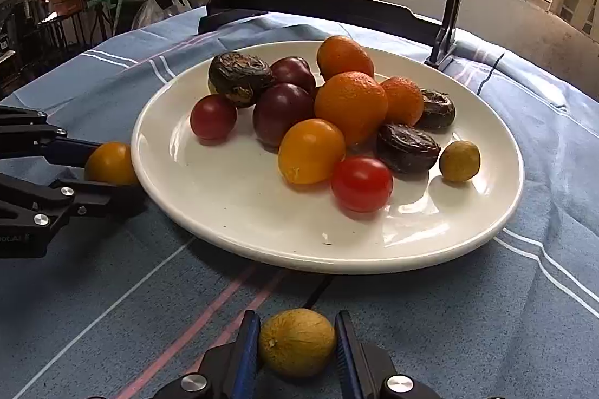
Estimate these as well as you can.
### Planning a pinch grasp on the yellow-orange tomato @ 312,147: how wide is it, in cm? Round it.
roughly 4cm

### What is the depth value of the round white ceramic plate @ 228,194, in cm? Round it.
The round white ceramic plate @ 228,194 sits about 18cm away.

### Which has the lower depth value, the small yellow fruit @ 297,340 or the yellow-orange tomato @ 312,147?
I'd say the small yellow fruit.

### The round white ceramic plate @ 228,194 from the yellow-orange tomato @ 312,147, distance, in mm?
About 54mm, straight-line.

